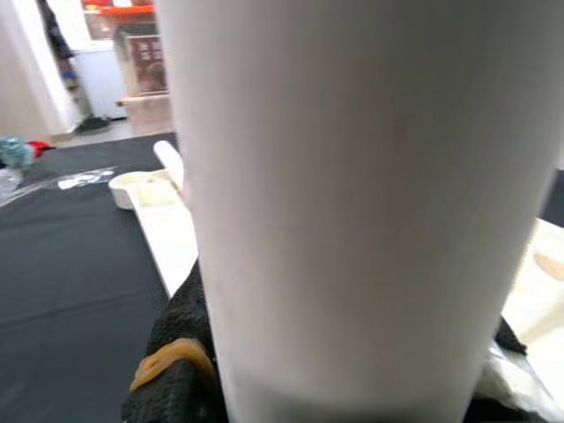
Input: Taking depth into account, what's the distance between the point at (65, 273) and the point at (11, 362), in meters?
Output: approx. 0.102 m
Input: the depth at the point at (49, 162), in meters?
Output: approx. 0.638 m
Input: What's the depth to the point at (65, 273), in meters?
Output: approx. 0.354 m
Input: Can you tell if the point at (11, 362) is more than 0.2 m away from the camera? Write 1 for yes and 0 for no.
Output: 1
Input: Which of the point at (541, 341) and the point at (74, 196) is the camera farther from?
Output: the point at (74, 196)
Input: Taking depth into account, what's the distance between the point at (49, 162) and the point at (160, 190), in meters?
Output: approx. 0.351 m
